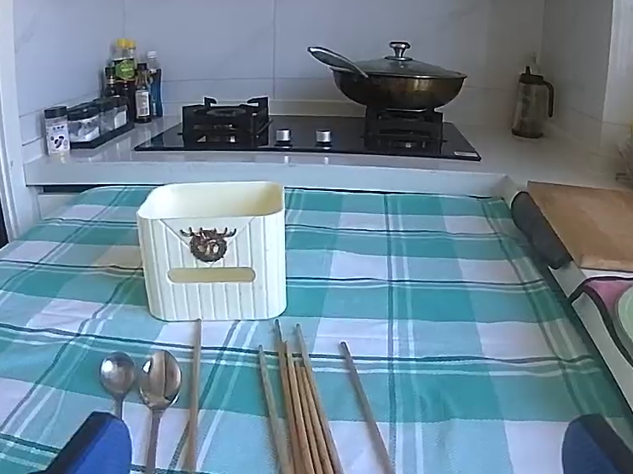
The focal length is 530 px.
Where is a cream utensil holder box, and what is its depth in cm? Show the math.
Pixel: (213, 241)
Opposite edges: (141, 252), (284, 250)
Span in pixels = sqrt((284 - 141)^2 + (252 - 250)^2) = 143 px
Physical span: about 15.7 cm
Distance = focal length * physical span / span in pixels = 530 * 15.7 / 143 = 58.2 cm
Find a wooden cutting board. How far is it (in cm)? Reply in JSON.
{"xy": [606, 229], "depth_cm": 65.7}
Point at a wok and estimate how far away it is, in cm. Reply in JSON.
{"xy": [393, 79], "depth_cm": 107.8}
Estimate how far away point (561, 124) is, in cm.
123.6
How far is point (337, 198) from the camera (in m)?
0.972
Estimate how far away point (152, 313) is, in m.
0.583
